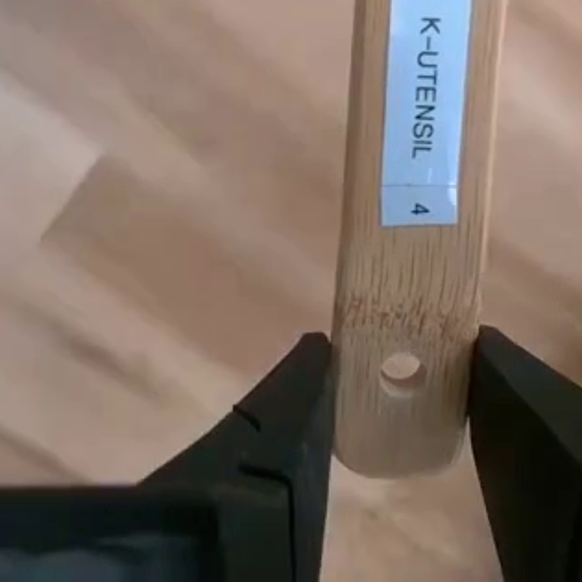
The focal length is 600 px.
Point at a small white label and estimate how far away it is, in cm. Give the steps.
Location: (429, 10)
Opposite edges: (386, 105), (462, 110)
Span in pixels = √((462 - 386)² + (110 - 105)²) = 76 px
Actual span ≈ 1.2 cm
Depth = focal length · actual span / span in pixels = 600 · 1.2 / 76 = 9.5 cm
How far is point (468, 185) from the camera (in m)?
0.09
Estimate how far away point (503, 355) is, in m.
0.09
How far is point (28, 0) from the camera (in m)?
0.17
